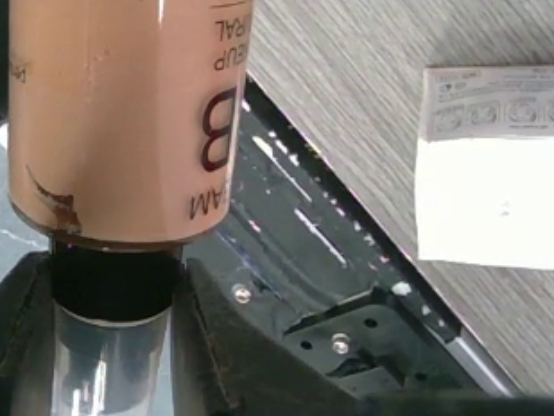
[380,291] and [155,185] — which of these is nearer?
[155,185]

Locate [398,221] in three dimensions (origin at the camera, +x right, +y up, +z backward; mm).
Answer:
(52, -6, -360)

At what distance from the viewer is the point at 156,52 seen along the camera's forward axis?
0.326ft

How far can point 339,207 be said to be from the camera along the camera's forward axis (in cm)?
36.4

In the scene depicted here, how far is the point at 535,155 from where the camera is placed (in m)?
0.268

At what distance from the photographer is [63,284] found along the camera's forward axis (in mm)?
124

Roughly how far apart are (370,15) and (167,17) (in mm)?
216

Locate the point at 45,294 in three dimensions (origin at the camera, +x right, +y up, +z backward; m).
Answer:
(-0.036, -0.014, -0.117)

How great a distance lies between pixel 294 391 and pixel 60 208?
4.6 cm

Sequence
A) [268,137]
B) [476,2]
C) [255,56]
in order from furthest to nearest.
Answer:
[268,137]
[255,56]
[476,2]

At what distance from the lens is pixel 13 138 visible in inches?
4.36

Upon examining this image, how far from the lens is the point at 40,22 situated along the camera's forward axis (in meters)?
0.099

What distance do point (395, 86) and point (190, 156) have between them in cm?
22.0

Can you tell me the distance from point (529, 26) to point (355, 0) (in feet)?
0.199

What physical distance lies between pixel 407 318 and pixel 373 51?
0.457ft

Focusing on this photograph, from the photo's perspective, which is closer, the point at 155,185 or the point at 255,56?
the point at 155,185

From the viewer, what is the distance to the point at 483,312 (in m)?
0.381

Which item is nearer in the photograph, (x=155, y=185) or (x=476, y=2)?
(x=155, y=185)

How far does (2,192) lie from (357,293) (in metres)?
0.195

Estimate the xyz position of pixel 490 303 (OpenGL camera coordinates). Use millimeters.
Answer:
(94, -43, -378)

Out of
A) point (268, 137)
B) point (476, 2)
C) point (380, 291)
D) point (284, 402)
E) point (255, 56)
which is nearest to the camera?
point (284, 402)

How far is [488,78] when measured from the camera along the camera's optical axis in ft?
0.973

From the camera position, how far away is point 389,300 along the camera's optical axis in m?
0.386
